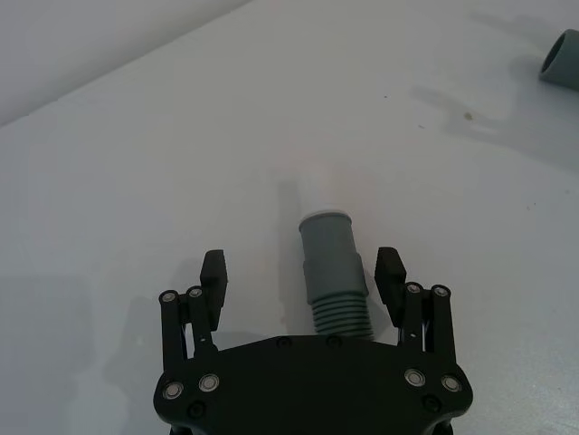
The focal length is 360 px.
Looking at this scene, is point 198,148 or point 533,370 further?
point 198,148

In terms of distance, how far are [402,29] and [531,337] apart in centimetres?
22.7

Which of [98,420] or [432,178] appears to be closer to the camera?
[98,420]

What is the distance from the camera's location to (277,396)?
0.092 meters

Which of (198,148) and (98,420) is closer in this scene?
(98,420)

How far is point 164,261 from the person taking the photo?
0.646 feet

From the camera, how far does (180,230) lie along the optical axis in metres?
0.205

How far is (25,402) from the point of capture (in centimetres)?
16.3

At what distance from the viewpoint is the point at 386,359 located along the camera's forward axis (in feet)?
0.342

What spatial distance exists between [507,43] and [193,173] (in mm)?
249

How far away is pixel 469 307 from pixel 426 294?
0.042 metres

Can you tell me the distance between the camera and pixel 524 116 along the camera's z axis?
229 mm

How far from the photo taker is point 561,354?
165 millimetres

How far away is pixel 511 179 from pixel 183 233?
19.3cm

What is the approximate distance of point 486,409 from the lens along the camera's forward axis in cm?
15.1

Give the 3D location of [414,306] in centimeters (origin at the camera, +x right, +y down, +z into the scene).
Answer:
(4.9, 3.4, 13.8)

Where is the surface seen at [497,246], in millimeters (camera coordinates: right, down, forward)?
(110, 14, 187)

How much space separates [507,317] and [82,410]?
8.07 inches

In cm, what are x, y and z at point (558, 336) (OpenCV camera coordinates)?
(12.9, 5.6, 16.8)

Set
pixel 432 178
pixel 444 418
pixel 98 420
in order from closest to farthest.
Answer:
1. pixel 444 418
2. pixel 98 420
3. pixel 432 178

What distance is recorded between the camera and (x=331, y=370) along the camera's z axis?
0.328ft

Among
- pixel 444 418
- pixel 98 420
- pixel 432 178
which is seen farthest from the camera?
pixel 432 178

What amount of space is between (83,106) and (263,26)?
0.148 meters
